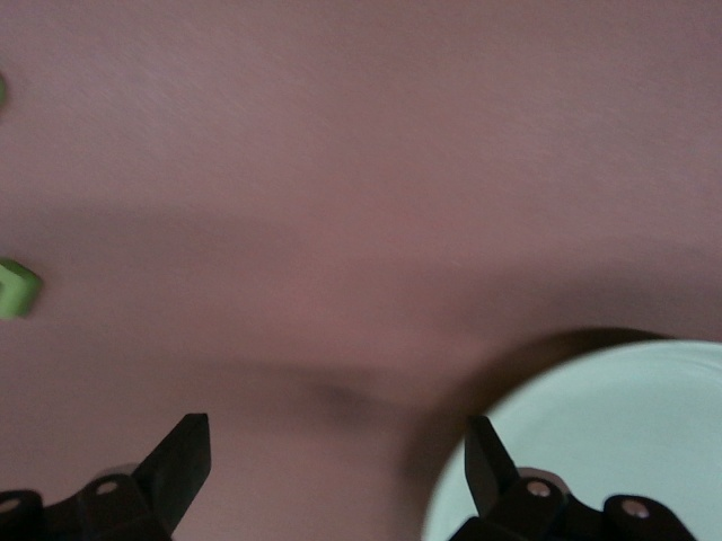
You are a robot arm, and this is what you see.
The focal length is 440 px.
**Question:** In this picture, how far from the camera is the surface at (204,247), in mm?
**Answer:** Seen from the camera, the surface at (204,247) lies at a depth of 197 mm.

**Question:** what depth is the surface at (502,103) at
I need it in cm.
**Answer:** In this image, the depth of the surface at (502,103) is roughly 18.1 cm.

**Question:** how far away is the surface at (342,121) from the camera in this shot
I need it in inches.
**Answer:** The distance between the lens and the surface at (342,121) is 7.3 in.

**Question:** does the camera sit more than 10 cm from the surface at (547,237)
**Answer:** Yes

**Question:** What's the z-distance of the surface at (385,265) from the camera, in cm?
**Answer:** From where the picture was taken, the surface at (385,265) is about 19.5 cm away.

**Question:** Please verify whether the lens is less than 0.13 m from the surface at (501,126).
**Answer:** No

